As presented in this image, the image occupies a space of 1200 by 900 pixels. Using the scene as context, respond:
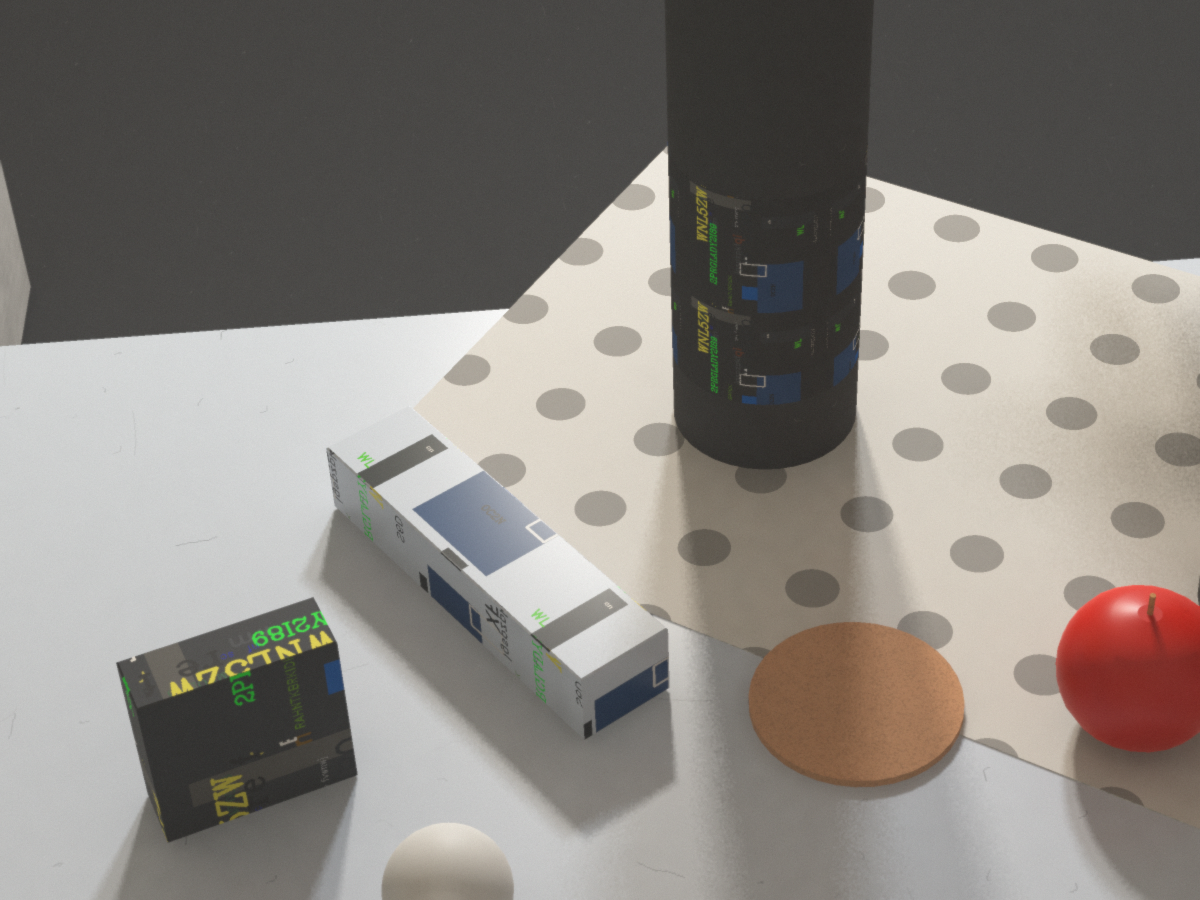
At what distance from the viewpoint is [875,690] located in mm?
1043

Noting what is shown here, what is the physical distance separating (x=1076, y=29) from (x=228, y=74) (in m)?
1.060

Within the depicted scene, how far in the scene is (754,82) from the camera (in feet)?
3.330

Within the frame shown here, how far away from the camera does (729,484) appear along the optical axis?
1.149m

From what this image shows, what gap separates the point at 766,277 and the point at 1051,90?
78.37 inches

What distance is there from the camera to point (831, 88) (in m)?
1.025

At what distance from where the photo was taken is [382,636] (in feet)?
3.558

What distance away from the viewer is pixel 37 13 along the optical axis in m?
3.200

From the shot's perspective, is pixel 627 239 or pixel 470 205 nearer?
pixel 627 239

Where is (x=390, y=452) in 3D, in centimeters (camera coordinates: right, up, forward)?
(-9.5, -0.1, 111.8)

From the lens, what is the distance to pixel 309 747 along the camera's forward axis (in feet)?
3.285

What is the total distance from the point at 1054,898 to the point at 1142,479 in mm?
251

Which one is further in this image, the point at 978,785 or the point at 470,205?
the point at 470,205

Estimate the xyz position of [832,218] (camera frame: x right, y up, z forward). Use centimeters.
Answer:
(10.1, 10.0, 107.1)

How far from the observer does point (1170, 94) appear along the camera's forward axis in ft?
9.728

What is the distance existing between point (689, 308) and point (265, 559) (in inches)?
8.82

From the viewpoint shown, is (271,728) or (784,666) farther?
(784,666)

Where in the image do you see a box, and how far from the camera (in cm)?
(239, 718), 97.4 cm
